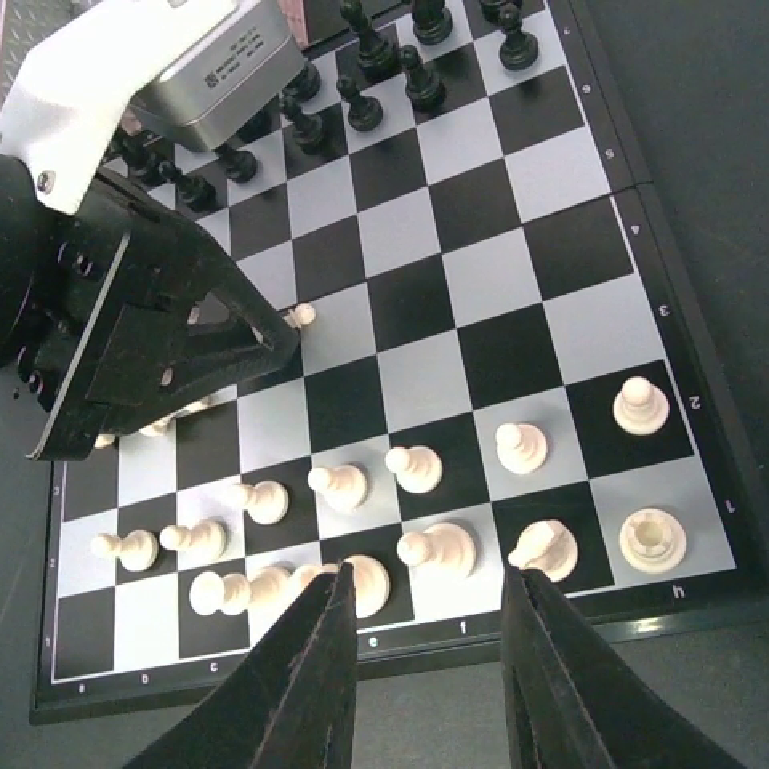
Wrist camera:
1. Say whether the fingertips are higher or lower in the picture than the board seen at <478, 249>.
The fingertips are lower in the picture.
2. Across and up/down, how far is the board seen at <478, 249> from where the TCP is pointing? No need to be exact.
The offset is 2 centimeters to the right and 2 centimeters up.
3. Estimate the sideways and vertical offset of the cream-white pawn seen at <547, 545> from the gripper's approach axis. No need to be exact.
The in-plane displacement from the gripper axis to the cream-white pawn seen at <547, 545> amounts to 4 centimeters to the right and 5 centimeters down.
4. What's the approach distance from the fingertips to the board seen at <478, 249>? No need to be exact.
Around 16 centimeters forward.
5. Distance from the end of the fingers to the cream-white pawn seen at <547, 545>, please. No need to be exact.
It's 9 centimeters.
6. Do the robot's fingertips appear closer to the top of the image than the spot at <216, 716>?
Yes.
